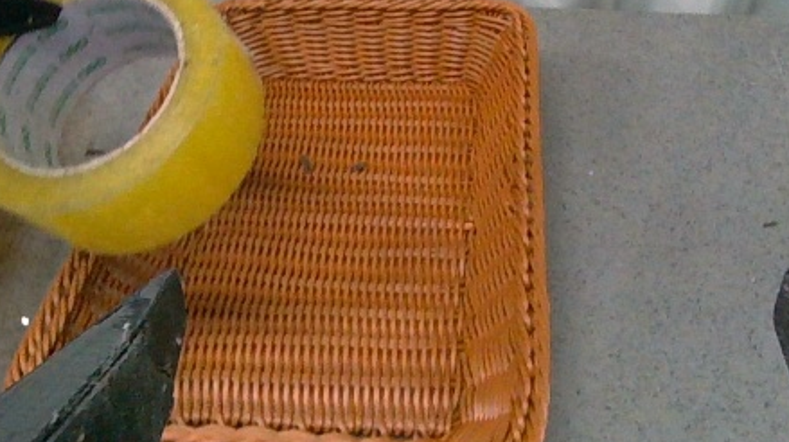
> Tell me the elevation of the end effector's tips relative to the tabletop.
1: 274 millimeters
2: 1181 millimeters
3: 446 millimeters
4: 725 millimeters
1
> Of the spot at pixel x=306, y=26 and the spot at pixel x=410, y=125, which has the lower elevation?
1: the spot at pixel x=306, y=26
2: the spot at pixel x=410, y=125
2
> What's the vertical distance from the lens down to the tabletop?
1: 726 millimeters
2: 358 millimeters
2
